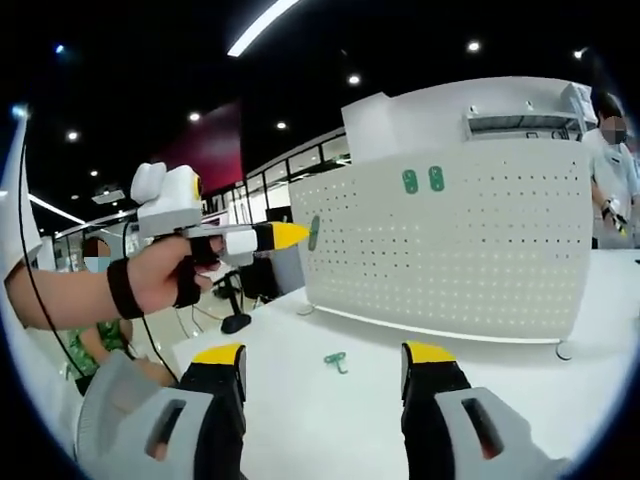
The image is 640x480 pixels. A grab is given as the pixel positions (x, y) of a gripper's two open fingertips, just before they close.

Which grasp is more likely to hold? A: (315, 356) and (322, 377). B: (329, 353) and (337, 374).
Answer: B

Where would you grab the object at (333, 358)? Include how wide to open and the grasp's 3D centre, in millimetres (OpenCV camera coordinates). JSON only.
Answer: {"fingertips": [[314, 364], [355, 355]], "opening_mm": 82, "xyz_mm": [23, 219, 369]}

